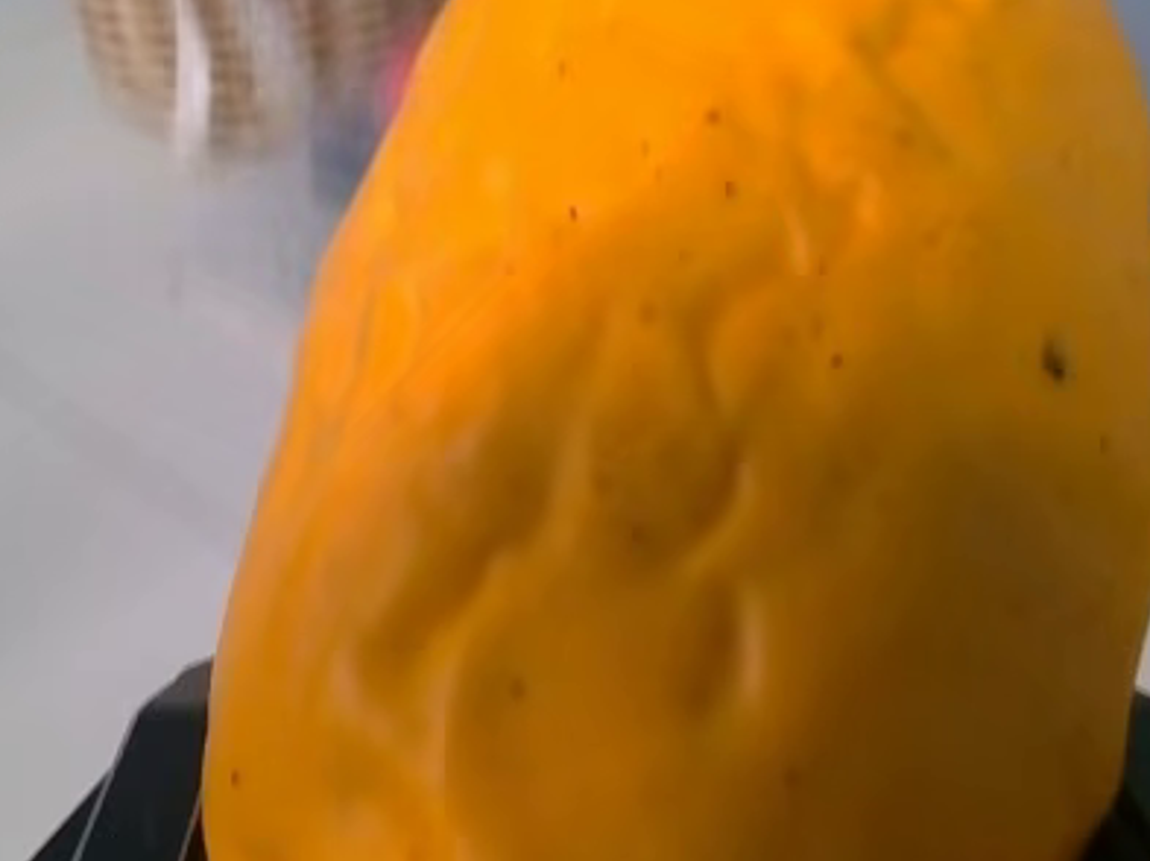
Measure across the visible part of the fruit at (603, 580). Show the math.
Physical span ≈ 4.8 cm
Opposite edges: (259, 509), (1130, 689)
Apparent span = √((1130 - 259)² + (689 - 509)²) = 889 px
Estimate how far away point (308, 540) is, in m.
0.059
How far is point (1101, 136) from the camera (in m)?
0.062
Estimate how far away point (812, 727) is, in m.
0.053
